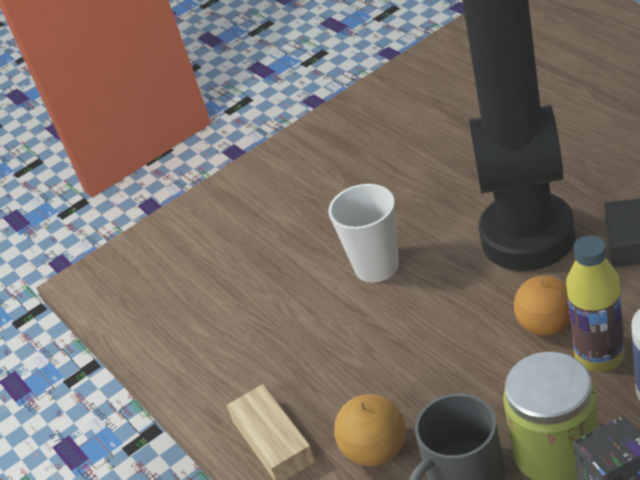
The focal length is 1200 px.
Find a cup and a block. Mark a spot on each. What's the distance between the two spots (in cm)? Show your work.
Cup: at (371, 240), depth ≈ 137.2 cm
Block: at (270, 433), depth ≈ 125.5 cm
Gap in the image plane ≈ 23.0 cm
Depth gap = 137.2 - 125.5 = 11.7 cm
Straight-line distance = √(gap in the image plane² + depth gap²) = √(23.0² + 11.7²) = 25.8 cm
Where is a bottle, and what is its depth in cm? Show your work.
Pixel: (595, 307)
Edge pixels: (569, 306), (620, 301)
Size in pixels = √((620 - 569)² + (306 - 301)²) = 51 px
True size ≈ 5.1 cm
Depth = focal length × true size / size in pixels = 1200 × 5.1 / 51 = 120.0 cm
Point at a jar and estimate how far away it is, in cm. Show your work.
Pixel: (549, 413)
Edge pixels: (506, 416), (597, 416)
Size in pixels = 597 - 506 = 91 px
True size ≈ 8.4 cm
Depth = focal length × true size / size in pixels = 1200 × 8.4 / 91 = 110.8 cm
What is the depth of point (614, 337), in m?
1.227
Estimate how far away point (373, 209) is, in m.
1.427
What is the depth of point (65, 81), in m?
2.539
